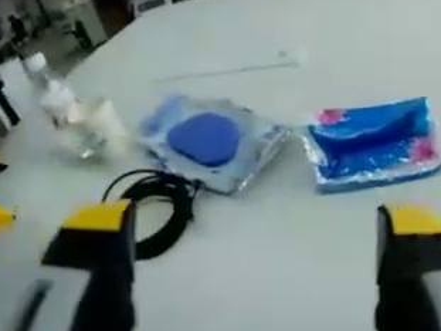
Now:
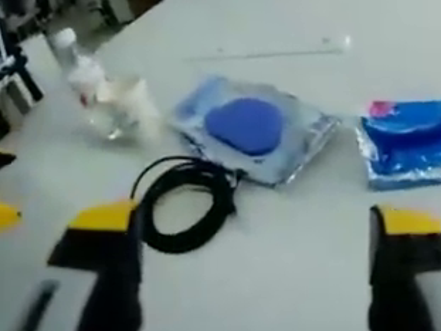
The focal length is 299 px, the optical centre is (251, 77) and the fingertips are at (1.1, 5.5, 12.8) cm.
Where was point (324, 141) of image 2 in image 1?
[274, 150]
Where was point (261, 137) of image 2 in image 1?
[219, 149]
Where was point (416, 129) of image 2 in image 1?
[362, 134]
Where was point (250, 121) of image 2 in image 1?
[209, 135]
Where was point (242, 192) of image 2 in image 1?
[200, 201]
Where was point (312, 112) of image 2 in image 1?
[265, 124]
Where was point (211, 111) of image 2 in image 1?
[174, 127]
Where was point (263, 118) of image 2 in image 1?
[221, 132]
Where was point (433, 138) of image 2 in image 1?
[381, 141]
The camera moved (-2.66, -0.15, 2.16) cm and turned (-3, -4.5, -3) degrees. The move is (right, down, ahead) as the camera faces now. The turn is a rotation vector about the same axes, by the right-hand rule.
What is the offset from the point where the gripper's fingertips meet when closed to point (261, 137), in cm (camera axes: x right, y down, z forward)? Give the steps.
In image 1: (219, 149)
Lens distortion: too large to triangulate
Depth by eye ≈ 32.2 cm
Right of the camera = (x - centre x) · depth / focal length = (261 - 251) · 32.2 / 299 = 1.1 cm
Down from the camera = (y - centre y) · depth / focal length = (137 - 77) · 32.2 / 299 = 6.5 cm
Offset = (right, down, depth) - fingertips = (1.1, 6.5, 32.2) - (1.1, 5.5, 12.8) = (0.0, 1.0, 19.4) cm
Between the fingers? no
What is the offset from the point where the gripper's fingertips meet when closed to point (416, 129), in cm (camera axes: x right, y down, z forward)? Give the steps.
In image 1: (362, 134)
Lens distortion: too large to triangulate
Depth by eye ≈ 24.4 cm
Right of the camera ≈ 15.3 cm
Down from the camera ≈ 4.9 cm
Offset = (right, down, depth) - fingertips = (15.3, 4.9, 24.4) - (1.1, 5.5, 12.8) = (14.2, -0.6, 11.6) cm
Between the fingers? no
